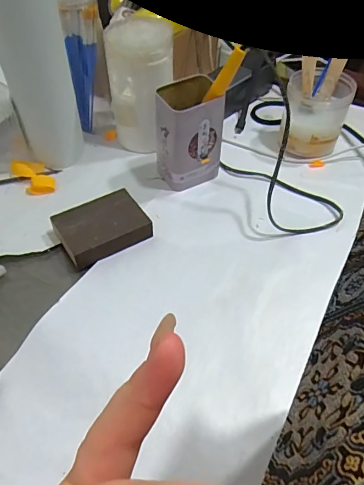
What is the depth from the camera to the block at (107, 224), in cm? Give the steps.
Opposite edges: (62, 246), (140, 207)
Physical size across the view ≈ 10.2 cm
Size in pixels = √((140 - 62)² + (246 - 207)²) = 87 px
Focal length ≈ 410 px
Depth = focal length × physical size / size in pixels = 410 × 10.2 / 87 = 48.1 cm
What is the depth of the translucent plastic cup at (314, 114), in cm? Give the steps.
Opposite edges: (299, 70), (299, 157)
Physical size across the view ≈ 11.9 cm
Size in pixels = 157 - 70 = 87 px
Depth = focal length × physical size / size in pixels = 410 × 11.9 / 87 = 56.1 cm
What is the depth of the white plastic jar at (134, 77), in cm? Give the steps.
Opposite edges: (137, 17), (140, 153)
Physical size across the view ≈ 18.2 cm
Size in pixels = √((140 - 137)² + (153 - 17)²) = 136 px
Depth = focal length × physical size / size in pixels = 410 × 18.2 / 136 = 54.9 cm
